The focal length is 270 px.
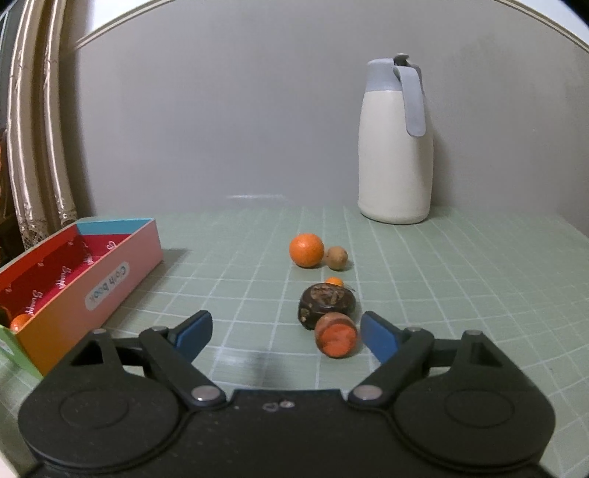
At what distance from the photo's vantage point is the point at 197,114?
52.5 cm

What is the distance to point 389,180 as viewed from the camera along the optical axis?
396 mm

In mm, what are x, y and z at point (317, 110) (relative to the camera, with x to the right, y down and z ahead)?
(57, -272, 490)

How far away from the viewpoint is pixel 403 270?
29.4 centimetres

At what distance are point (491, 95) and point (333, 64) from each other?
13.98 inches

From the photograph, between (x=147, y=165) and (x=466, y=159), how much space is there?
734 millimetres

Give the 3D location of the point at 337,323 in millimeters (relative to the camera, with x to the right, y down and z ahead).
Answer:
(33, 51, 180)

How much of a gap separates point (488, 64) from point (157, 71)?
2.464 ft

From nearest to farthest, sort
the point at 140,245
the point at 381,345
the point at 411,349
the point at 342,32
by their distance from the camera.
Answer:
the point at 411,349 → the point at 381,345 → the point at 140,245 → the point at 342,32

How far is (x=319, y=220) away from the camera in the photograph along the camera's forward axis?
0.463m

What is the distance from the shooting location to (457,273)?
0.278m

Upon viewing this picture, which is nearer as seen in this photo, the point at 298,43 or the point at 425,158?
the point at 425,158

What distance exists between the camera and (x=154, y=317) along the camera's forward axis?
0.782 ft

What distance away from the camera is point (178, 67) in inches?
19.00

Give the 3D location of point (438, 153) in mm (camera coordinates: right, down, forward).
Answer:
(309, -196, 480)

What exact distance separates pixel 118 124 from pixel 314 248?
2.034 feet

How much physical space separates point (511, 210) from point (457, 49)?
38.6 centimetres

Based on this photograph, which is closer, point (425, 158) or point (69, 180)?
point (425, 158)

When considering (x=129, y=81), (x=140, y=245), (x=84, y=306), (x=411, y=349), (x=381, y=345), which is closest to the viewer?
(x=411, y=349)

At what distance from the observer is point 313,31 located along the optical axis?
16.53 inches

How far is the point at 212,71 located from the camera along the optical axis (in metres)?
0.482

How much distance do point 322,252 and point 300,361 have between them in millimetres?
147

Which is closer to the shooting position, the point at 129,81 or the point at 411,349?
the point at 411,349
